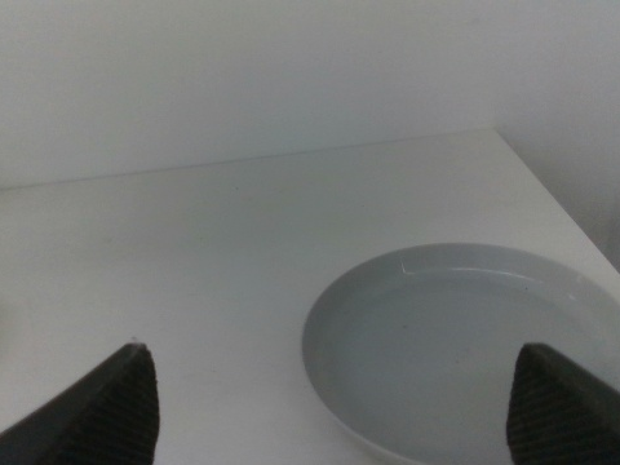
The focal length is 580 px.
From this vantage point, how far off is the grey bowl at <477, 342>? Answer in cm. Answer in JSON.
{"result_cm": 35.8}
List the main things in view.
In view are a shallow grey round dish, a pale flat surface, plain pale walls and two dark gripper fingers.
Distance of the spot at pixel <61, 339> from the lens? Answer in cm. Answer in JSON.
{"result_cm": 39.9}
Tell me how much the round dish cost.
I can't tell what the dish cost from a photo.
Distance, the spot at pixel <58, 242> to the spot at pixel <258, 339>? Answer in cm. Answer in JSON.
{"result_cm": 24.3}
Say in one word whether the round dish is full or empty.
Empty
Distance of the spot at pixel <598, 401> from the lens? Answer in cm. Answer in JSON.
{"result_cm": 9.2}
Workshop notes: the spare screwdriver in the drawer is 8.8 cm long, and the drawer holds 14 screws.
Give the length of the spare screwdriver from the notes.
The spare screwdriver is 8.8 cm long.
